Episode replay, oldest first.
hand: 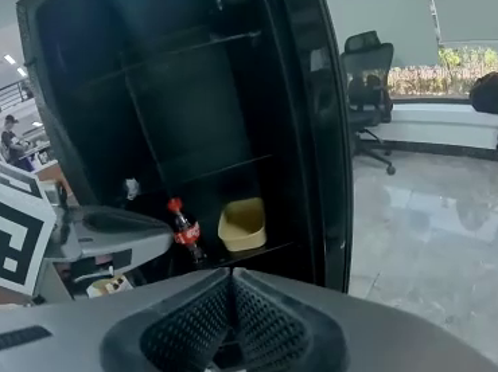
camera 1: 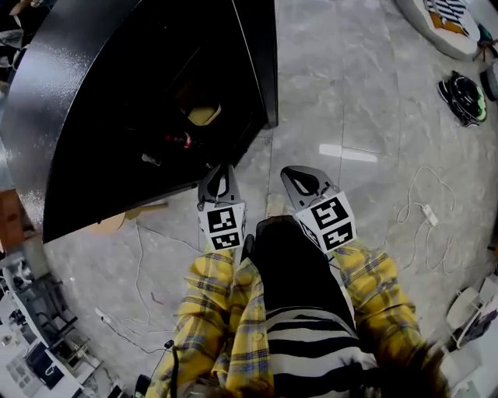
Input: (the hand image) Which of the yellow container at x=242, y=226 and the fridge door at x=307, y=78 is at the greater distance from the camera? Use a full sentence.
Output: Out of the yellow container at x=242, y=226 and the fridge door at x=307, y=78, the one further from the camera is the yellow container.
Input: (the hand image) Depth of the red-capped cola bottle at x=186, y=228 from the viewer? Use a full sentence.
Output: By my estimate, the red-capped cola bottle at x=186, y=228 is 41.0 centimetres from the camera.
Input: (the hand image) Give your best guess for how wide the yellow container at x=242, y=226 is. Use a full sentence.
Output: The real-world width of the yellow container at x=242, y=226 is close to 11.5 centimetres.
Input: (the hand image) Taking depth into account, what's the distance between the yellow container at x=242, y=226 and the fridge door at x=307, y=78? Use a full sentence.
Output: The real-world distance between the yellow container at x=242, y=226 and the fridge door at x=307, y=78 is approximately 38.8 centimetres.
